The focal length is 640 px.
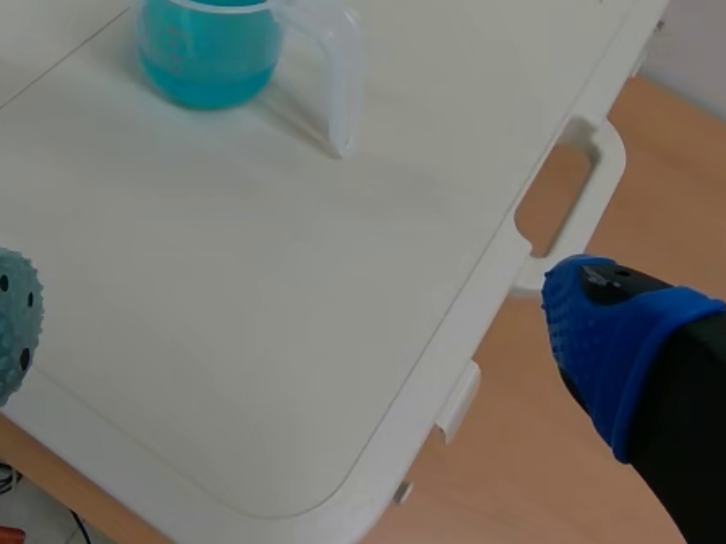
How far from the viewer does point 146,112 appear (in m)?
0.354

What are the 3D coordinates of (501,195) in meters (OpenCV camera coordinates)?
(0.083, -0.046, 0.384)

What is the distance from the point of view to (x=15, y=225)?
0.311 meters

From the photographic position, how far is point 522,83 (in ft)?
1.398

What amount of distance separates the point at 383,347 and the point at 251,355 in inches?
2.63

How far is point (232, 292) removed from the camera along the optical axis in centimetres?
32.2

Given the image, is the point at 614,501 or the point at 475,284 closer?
the point at 475,284

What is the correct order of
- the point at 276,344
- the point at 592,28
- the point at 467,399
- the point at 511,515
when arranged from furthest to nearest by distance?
the point at 511,515, the point at 592,28, the point at 467,399, the point at 276,344

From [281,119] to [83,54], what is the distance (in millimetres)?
121

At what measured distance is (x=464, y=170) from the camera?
1.264ft

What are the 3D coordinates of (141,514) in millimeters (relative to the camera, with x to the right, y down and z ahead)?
(-95, 104, 271)

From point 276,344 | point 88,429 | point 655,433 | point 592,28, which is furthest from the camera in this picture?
point 592,28

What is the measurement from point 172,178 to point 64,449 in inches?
5.78

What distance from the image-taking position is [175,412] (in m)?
0.292

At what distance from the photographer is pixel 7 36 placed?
356mm

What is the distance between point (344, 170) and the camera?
1.202 ft

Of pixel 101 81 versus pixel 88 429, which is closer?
pixel 88 429

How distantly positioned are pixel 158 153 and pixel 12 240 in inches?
3.42

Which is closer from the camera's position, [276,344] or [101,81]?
[276,344]

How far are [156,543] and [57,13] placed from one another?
360mm

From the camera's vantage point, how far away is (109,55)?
14.35 inches

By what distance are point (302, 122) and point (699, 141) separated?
57.0 centimetres

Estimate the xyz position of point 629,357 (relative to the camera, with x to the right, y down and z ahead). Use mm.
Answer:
(40, 13, 95)
